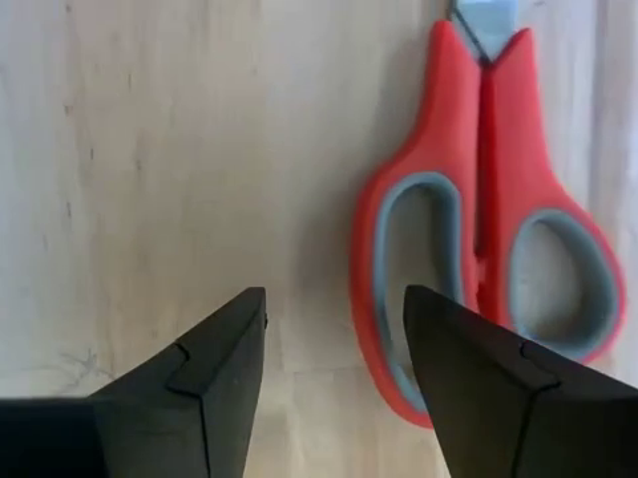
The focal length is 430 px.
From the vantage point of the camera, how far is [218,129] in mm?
107

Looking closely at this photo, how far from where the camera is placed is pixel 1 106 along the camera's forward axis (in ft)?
0.328

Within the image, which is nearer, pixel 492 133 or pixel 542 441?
pixel 542 441

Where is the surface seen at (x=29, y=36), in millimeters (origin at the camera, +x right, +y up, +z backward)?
(-69, 48, -99)

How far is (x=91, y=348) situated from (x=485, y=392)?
0.316ft

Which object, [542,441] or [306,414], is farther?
[306,414]

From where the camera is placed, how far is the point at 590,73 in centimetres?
11.8

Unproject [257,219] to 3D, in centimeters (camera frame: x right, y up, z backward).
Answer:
(-1.6, 0.5, -11.2)

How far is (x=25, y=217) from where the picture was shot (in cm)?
10.4

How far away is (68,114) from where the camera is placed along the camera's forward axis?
0.335ft

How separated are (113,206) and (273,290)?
4.6 cm

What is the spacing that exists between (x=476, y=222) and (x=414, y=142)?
2.7 centimetres

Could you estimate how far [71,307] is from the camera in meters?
0.109

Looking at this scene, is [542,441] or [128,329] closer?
[542,441]

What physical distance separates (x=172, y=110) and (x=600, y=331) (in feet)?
0.421

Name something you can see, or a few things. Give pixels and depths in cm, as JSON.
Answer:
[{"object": "red scissors", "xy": [487, 226], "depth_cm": 11.4}]

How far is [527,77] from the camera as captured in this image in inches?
4.32

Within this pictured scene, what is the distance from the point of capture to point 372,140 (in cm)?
11.3
